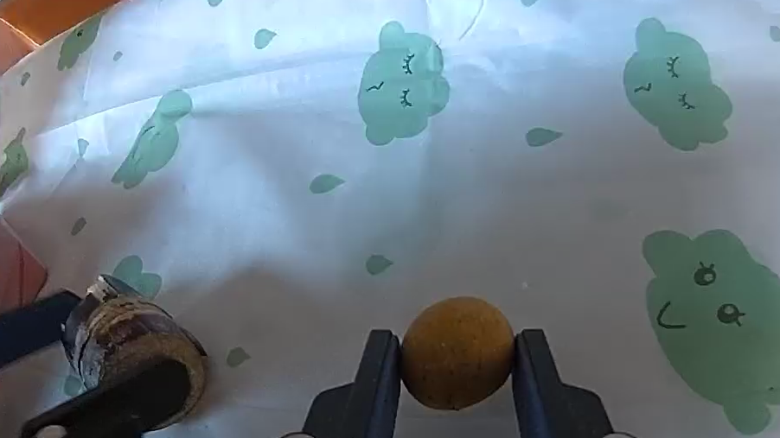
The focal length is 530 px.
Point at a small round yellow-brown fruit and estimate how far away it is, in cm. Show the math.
Position in the image: (457, 365)
Edge pixels: (457, 297), (457, 410)
Span in pixels = 410 - 297 = 113 px
True span ~ 2.5 cm
Distance from the camera = focal length * true span / span in pixels = 530 * 2.5 / 113 = 11.7 cm
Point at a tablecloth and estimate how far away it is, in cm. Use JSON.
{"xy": [532, 98], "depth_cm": 21.8}
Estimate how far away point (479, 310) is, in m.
0.115
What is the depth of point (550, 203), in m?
0.175
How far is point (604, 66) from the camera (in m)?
0.219
